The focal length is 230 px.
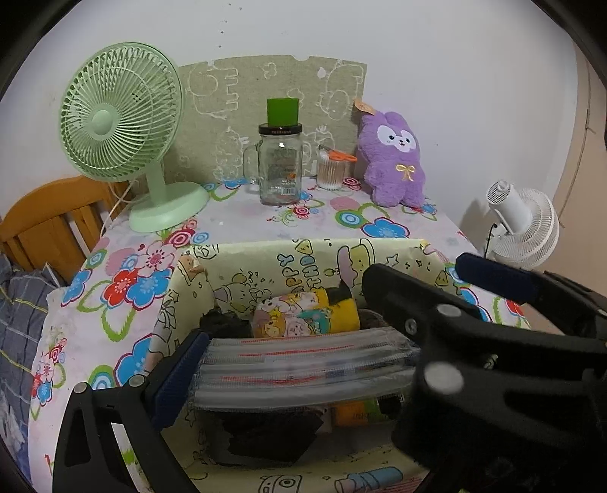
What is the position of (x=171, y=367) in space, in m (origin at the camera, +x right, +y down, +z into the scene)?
(-0.051, 0.039, 0.072)

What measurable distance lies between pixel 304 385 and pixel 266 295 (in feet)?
0.369

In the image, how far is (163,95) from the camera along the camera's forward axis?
0.192 m

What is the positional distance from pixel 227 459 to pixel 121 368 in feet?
0.471

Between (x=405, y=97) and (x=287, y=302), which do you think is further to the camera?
(x=405, y=97)

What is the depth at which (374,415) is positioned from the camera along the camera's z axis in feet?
0.437

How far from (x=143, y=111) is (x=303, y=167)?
1.219 feet

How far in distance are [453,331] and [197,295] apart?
0.159m

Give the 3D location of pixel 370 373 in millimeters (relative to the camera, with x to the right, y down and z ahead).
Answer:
(26, 43, 83)

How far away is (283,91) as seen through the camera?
1.241 feet

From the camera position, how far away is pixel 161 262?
0.285 meters

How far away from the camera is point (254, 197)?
1.405ft

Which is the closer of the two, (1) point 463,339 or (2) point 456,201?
(1) point 463,339

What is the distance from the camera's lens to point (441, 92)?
385mm

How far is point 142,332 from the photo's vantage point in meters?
0.203

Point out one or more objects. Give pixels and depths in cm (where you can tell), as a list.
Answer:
- purple plush rabbit (394,159): 38.8 cm
- green fan (118,110)
- clear plastic packet (296,375)
- glass jar (279,170)
- box (265,261): 16.6 cm
- rolled cloth (307,314): 15.8 cm

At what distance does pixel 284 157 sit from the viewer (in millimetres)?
347

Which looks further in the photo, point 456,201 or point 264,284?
point 456,201
